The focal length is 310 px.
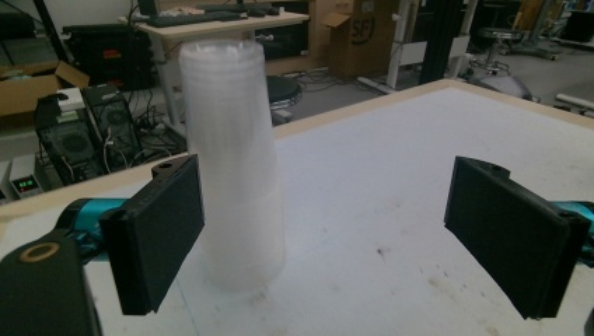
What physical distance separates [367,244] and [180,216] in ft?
0.789

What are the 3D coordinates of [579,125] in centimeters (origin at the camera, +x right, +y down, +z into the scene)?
(50.2, -7.6, 53.7)

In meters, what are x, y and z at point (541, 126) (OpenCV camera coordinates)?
(0.418, -0.071, 0.516)

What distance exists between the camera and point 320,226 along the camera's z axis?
1.038 feet

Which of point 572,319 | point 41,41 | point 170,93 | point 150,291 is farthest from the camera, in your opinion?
point 41,41

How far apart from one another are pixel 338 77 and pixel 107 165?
197.3 cm

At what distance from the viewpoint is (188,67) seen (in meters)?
0.165

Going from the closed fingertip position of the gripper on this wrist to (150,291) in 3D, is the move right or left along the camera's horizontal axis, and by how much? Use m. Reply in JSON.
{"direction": "left", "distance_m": 0.044}

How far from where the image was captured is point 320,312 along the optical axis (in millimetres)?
238

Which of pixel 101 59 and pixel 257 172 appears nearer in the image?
pixel 257 172

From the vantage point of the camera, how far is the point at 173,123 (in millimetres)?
1776

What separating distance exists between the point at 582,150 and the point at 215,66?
21.65 inches

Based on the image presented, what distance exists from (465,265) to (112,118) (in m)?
1.545

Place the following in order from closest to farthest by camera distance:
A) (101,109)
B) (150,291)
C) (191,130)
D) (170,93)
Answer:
1. (150,291)
2. (191,130)
3. (101,109)
4. (170,93)

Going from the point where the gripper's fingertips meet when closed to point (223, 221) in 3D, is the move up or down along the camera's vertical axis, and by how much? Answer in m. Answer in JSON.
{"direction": "down", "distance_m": 0.030}

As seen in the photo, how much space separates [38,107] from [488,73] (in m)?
2.936

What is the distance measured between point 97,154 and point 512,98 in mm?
1470

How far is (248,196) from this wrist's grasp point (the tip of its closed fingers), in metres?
0.103

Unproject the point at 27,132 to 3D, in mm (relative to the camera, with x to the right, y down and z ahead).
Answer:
(-1644, -218, 1836)

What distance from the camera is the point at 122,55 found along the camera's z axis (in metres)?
2.277

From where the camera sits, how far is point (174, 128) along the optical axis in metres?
1.738

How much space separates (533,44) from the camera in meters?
3.458

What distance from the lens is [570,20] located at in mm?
3621

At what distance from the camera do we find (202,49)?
0.538 ft

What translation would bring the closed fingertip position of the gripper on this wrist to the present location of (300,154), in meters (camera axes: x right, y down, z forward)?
(-0.005, -0.026, 0.321)

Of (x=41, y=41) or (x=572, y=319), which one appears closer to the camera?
(x=572, y=319)
